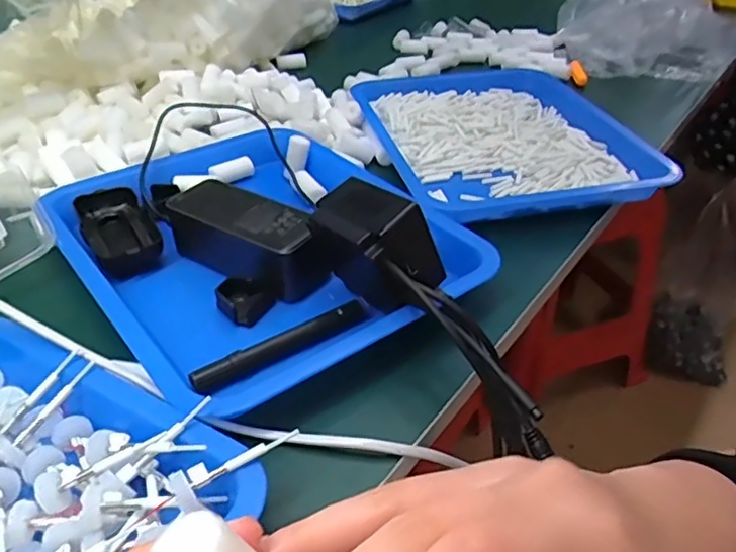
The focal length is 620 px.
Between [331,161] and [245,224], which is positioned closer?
[245,224]

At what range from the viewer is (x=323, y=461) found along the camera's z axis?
1.193 feet

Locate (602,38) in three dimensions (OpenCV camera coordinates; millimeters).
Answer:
(362, -366, 957)

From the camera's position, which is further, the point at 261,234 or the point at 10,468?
the point at 261,234

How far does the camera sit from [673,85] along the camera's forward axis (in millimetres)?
875

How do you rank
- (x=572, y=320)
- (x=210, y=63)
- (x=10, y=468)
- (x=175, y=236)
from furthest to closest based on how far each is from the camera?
(x=572, y=320) → (x=210, y=63) → (x=175, y=236) → (x=10, y=468)

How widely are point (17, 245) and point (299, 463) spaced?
0.971 ft

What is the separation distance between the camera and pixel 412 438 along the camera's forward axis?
0.392 metres

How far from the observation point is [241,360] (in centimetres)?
40.1

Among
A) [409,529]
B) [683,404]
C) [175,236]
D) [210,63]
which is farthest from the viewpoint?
[683,404]

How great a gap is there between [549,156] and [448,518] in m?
0.543

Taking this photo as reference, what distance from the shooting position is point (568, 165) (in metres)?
0.625

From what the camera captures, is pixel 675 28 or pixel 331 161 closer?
pixel 331 161

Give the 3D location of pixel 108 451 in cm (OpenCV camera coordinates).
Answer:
(-13.6, 9.2, 32.9)

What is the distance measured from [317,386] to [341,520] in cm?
24.2

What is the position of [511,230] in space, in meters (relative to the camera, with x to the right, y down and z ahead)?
(0.147, -0.047, 0.636)

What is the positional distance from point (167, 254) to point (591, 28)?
0.779 meters

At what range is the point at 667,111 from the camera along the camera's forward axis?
88.8cm

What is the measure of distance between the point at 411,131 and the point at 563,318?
123.7 centimetres

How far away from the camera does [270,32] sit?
867 millimetres

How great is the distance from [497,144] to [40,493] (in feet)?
1.733

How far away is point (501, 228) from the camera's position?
2.081 feet

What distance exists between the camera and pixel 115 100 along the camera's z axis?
0.719 metres
